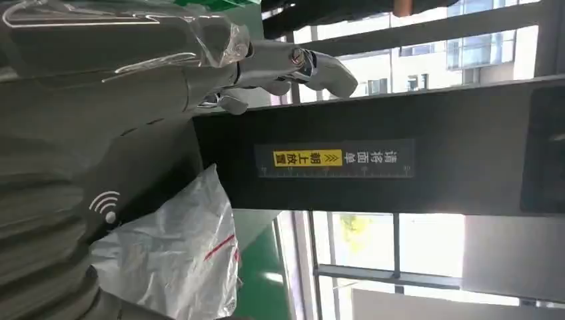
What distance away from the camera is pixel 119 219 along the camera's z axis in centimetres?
27.5
